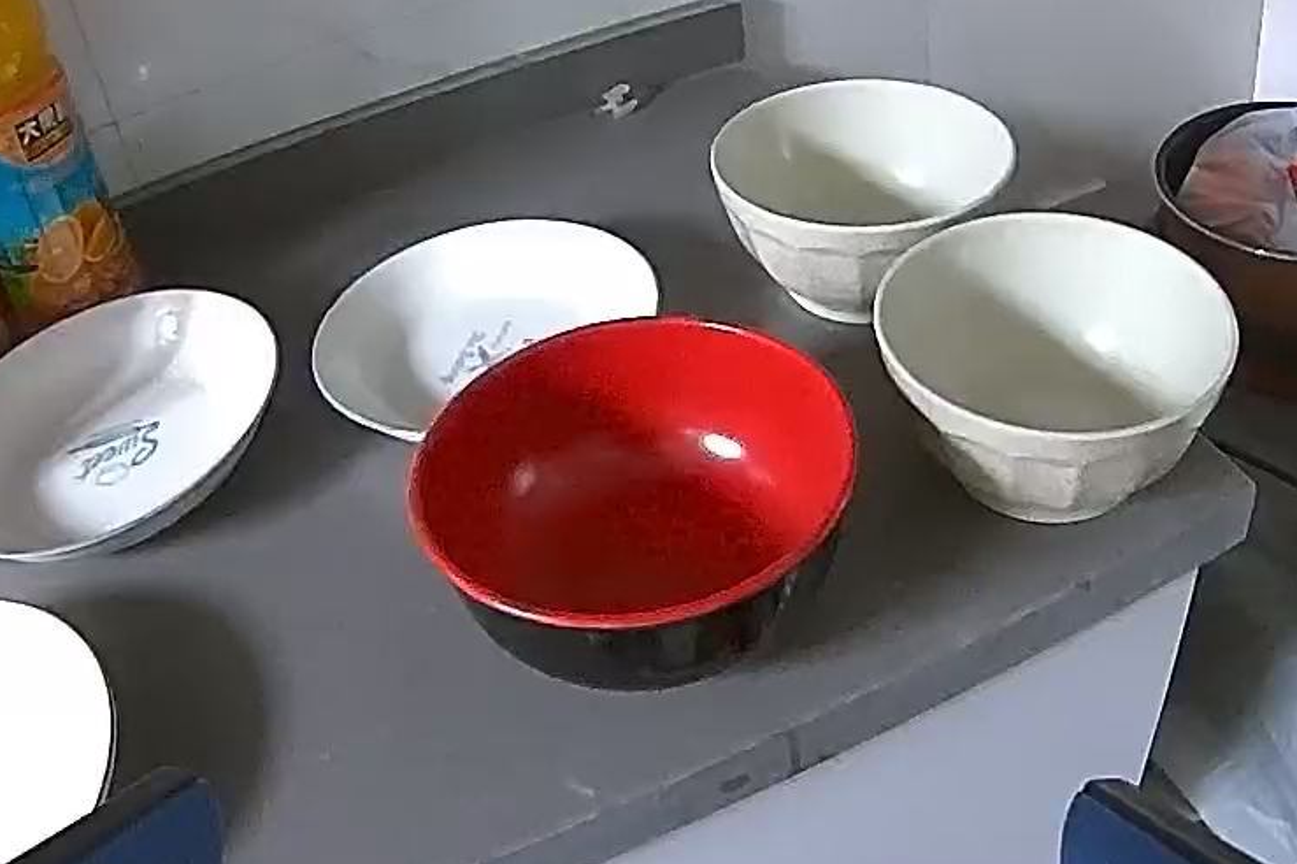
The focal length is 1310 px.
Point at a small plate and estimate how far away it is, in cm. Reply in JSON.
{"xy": [439, 313], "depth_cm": 68.3}
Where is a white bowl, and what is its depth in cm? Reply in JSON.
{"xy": [1062, 352], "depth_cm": 57.8}
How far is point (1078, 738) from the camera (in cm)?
60.9
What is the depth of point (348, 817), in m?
0.470
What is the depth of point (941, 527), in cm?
54.0
